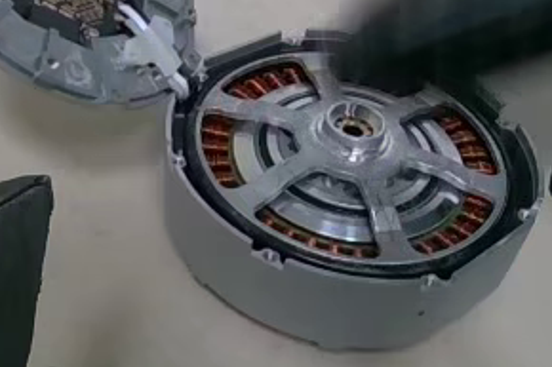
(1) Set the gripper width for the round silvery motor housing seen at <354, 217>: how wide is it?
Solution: 8.2 cm
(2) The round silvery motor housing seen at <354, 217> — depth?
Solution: 16.6 cm
